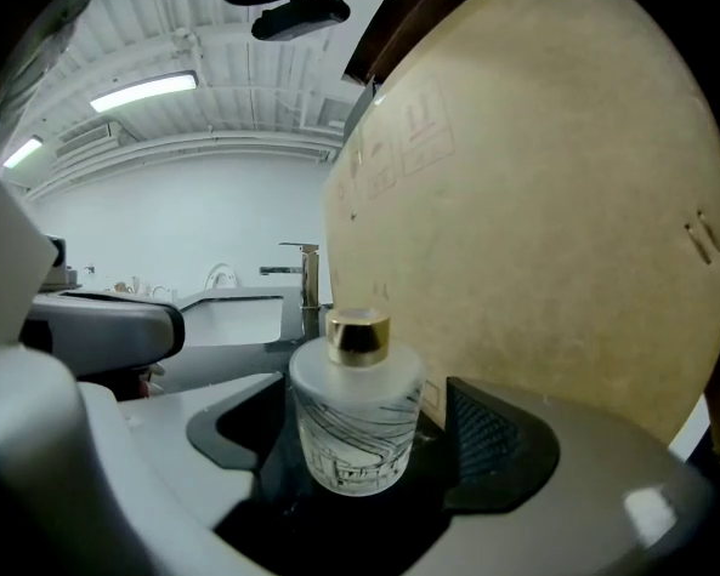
Measured from the camera, point (x=404, y=120) is 4.4 inches away.
The camera's distance to point (x=362, y=199) comes out to 8.0 inches.
Looking through the camera, point (x=500, y=235) is about 3.0 inches away.
